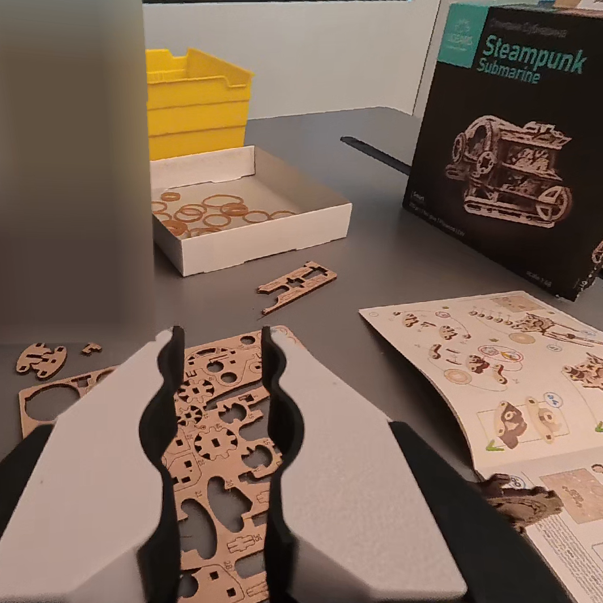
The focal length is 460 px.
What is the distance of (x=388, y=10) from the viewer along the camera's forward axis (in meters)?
3.269

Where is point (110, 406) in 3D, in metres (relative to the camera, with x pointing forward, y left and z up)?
(0.091, 0.041, -0.023)

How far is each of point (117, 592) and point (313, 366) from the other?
6.7cm

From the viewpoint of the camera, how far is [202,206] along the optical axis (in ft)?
1.613

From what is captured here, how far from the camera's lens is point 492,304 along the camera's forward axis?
1.238 ft

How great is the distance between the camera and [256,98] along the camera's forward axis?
3078mm

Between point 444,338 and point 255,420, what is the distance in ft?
0.476

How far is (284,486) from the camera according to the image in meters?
0.076

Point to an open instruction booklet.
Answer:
(568, 414)

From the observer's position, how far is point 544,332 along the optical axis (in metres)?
0.335

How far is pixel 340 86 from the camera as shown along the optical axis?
3339 millimetres

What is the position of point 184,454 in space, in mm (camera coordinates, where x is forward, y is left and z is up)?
(224, 63, -82)

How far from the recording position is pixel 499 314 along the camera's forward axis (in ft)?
1.186

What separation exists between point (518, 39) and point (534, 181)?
10.0 centimetres

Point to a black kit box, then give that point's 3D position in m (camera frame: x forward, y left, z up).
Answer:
(557, 155), at (0.383, -0.177, 0.097)
